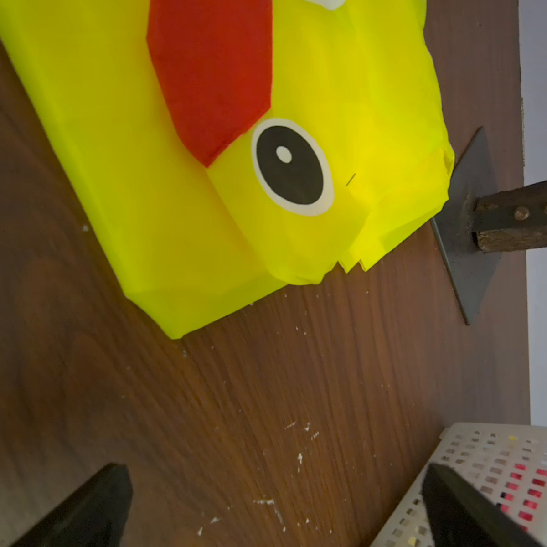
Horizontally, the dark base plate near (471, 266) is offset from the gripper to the right.
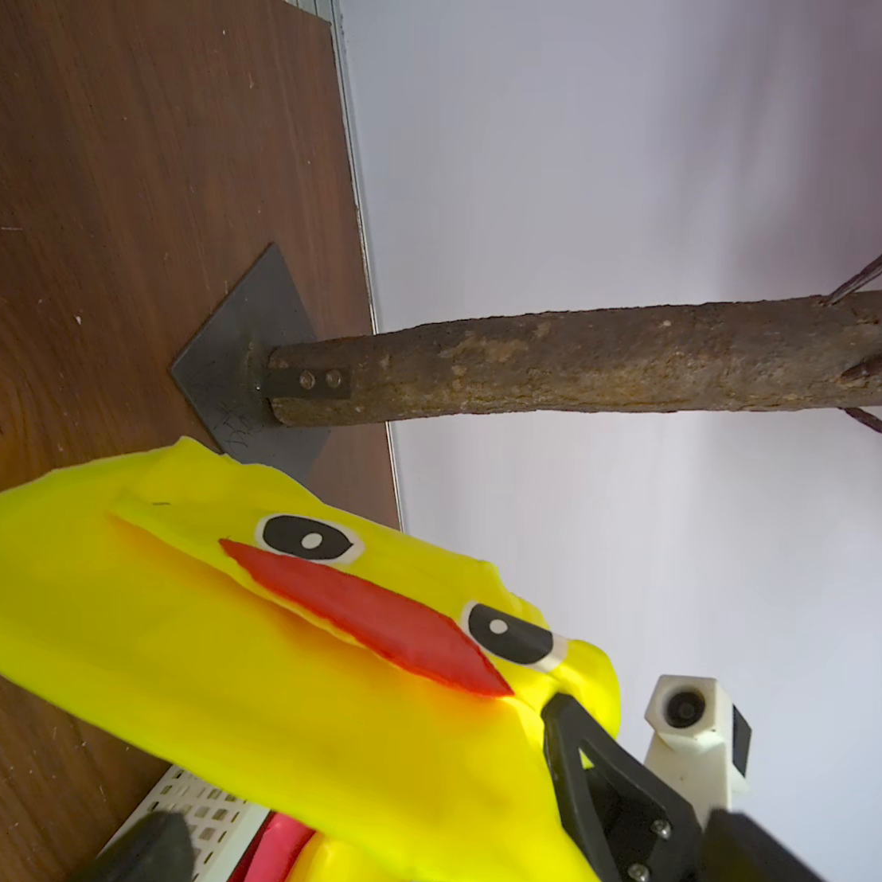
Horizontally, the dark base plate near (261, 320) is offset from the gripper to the left.
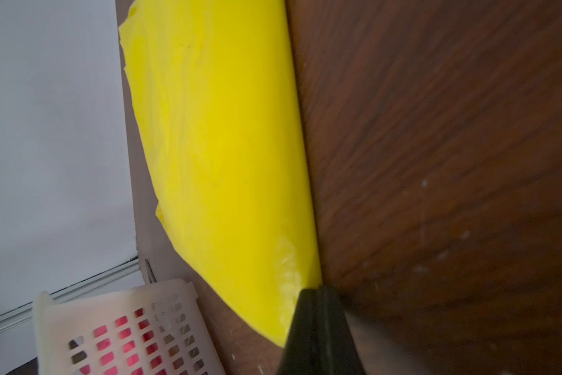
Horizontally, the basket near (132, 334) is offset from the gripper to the left.
